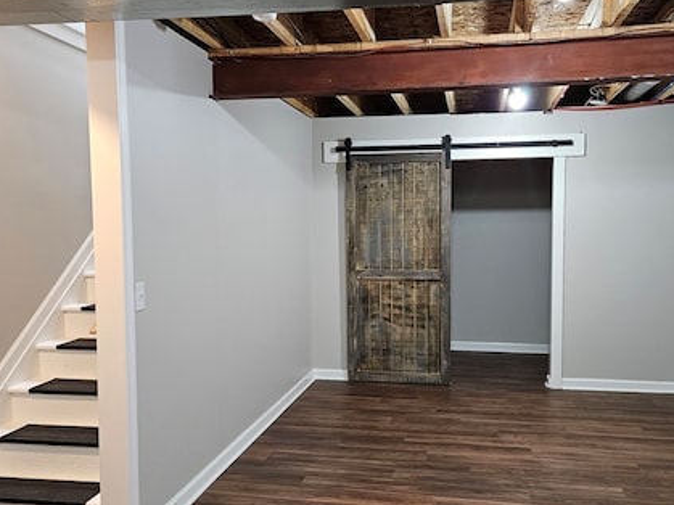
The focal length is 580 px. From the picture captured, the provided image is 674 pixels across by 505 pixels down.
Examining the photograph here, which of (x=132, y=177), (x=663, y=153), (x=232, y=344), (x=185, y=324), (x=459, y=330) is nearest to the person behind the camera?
(x=132, y=177)

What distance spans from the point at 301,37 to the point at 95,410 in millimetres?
2361

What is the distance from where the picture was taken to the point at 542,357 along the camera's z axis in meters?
6.18

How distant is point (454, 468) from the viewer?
3.34 m

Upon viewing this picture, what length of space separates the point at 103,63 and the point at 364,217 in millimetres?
3085

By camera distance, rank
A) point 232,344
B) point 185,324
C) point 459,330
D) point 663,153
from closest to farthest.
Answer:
1. point 185,324
2. point 232,344
3. point 663,153
4. point 459,330

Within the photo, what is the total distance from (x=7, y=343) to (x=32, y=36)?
5.87ft

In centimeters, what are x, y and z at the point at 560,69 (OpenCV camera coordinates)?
(122, -99, 312)

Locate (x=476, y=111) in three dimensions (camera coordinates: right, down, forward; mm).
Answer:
(1220, -1217, 5008)

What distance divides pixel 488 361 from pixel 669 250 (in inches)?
84.3

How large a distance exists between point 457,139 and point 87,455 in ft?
12.3

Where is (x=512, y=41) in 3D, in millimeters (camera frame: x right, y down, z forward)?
(955, -1145, 3141)

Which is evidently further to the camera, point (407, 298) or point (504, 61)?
point (407, 298)

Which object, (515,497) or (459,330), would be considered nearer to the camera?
(515,497)

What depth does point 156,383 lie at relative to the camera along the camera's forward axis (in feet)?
8.86

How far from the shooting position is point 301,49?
11.0ft

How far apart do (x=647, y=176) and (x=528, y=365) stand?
2.20 metres

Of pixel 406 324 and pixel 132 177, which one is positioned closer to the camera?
pixel 132 177

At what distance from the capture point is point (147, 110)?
105 inches

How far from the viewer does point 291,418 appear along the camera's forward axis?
432 cm

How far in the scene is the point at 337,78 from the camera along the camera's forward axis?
339 centimetres

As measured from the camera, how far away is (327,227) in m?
5.39

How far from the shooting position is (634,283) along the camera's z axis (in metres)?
4.78
